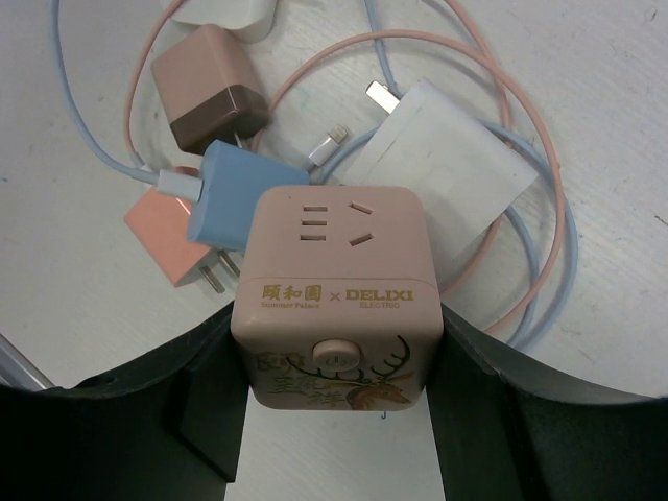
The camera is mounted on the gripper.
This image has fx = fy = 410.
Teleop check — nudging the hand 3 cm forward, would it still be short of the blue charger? yes
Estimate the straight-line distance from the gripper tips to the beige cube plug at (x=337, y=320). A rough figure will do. 5 cm
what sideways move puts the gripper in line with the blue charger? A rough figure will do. left by 4 cm
